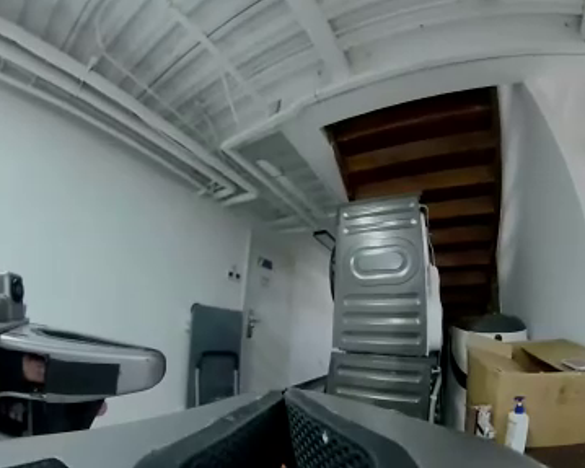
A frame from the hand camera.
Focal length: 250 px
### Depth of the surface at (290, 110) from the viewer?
Approx. 155.9 cm

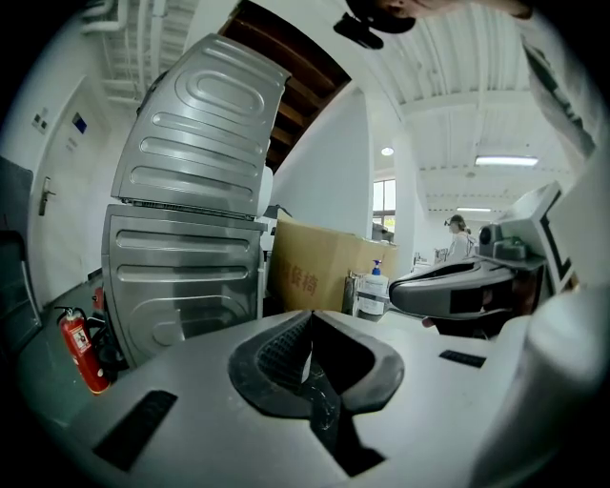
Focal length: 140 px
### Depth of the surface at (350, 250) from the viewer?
Approx. 49.0 cm

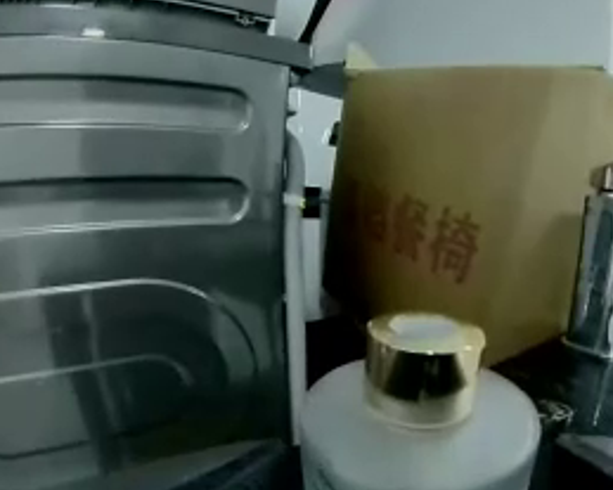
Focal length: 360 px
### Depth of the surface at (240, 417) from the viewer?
Approx. 43.3 cm

